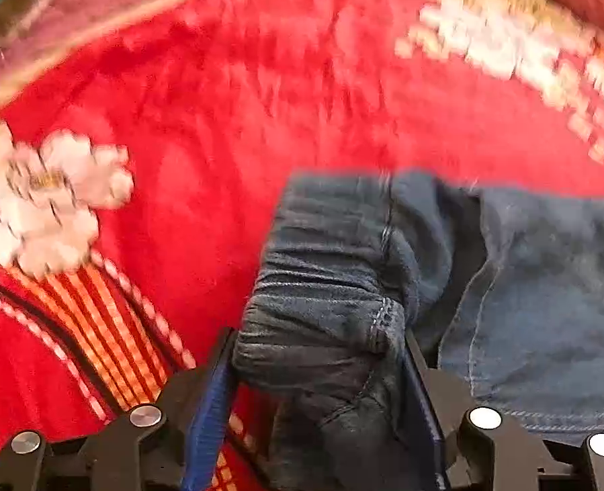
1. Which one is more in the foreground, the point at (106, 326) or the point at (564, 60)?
the point at (106, 326)
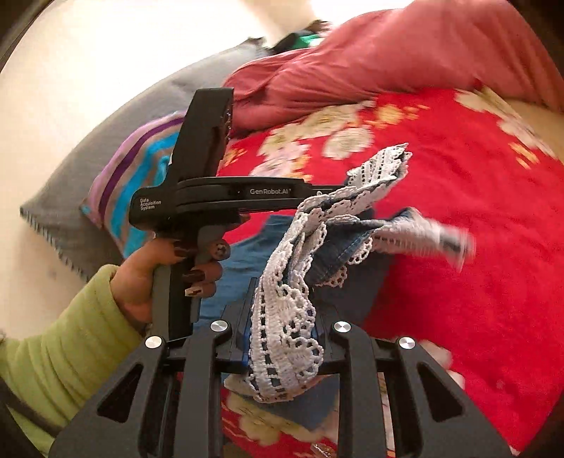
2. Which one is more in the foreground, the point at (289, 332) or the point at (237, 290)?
the point at (289, 332)
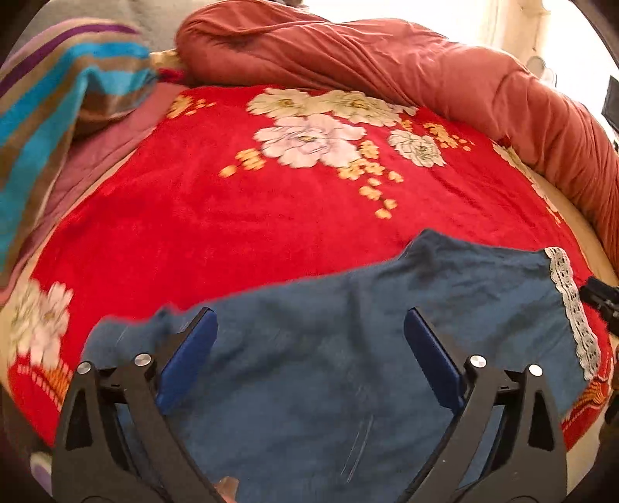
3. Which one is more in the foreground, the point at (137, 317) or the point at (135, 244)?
the point at (137, 317)
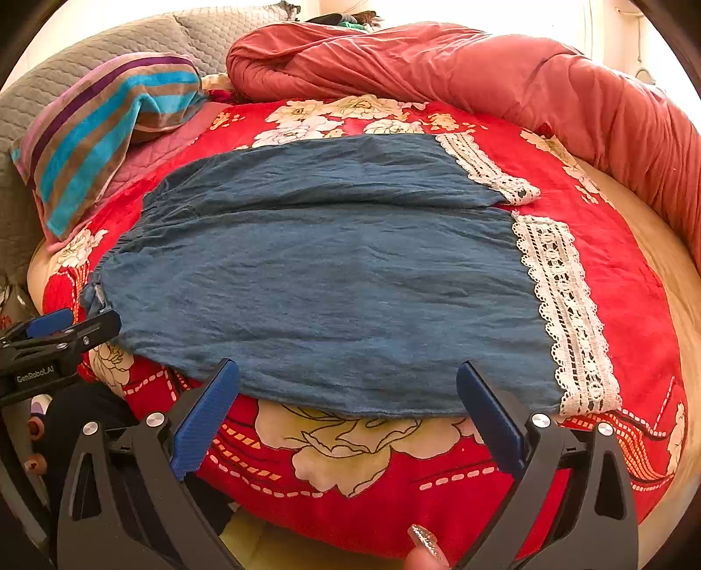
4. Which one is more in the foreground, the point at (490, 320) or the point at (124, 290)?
the point at (490, 320)
